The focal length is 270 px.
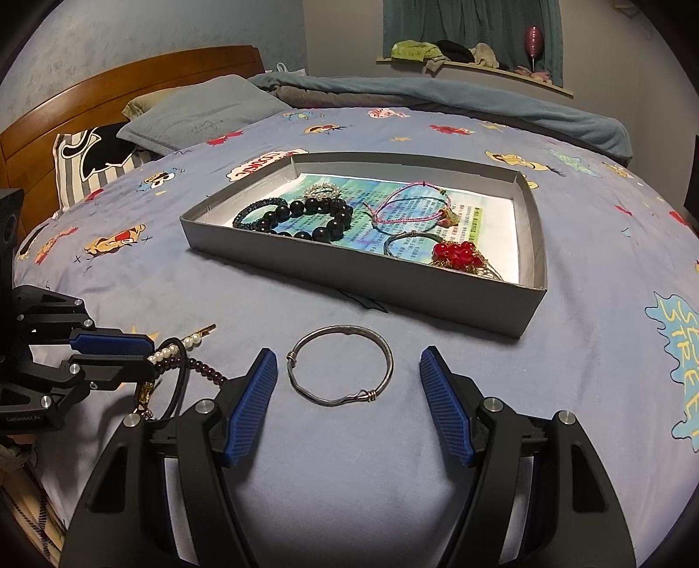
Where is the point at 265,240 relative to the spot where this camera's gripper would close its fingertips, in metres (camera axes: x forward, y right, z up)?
(0.035, -0.052, 0.066)

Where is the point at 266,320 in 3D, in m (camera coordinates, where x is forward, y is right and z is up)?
(0.151, -0.046, -0.019)

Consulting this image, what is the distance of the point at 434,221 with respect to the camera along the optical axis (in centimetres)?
21.6

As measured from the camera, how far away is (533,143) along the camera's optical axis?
52.3cm

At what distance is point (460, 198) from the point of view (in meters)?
0.245

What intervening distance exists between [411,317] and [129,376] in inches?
6.30

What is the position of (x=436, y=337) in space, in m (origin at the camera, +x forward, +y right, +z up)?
(0.128, 0.046, -0.025)

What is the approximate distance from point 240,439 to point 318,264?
0.353 feet

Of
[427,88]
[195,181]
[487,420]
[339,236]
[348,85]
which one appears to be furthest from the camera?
[348,85]

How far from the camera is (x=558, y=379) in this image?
96mm

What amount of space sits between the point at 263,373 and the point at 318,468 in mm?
44

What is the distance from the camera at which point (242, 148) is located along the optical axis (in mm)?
535

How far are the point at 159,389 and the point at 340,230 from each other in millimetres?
172

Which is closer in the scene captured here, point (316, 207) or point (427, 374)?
point (427, 374)

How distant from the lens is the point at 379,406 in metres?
0.104

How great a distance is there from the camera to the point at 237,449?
0.064 metres

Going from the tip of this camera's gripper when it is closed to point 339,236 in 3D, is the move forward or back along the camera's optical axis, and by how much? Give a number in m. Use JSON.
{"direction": "forward", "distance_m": 0.084}

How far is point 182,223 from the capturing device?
0.696 feet

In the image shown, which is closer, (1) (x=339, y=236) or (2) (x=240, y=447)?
(2) (x=240, y=447)

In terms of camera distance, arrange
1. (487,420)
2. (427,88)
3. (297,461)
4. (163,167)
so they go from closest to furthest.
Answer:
(487,420), (297,461), (163,167), (427,88)

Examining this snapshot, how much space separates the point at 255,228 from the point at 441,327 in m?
0.185

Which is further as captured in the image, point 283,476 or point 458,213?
point 458,213

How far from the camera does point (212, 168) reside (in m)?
0.444

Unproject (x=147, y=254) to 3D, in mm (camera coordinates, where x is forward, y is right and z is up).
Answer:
(239, -222, 36)

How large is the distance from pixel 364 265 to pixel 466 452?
101 millimetres

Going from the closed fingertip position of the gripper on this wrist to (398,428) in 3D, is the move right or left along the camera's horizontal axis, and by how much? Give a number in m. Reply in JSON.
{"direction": "right", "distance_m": 0.020}

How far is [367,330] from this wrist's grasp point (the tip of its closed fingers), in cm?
1.9
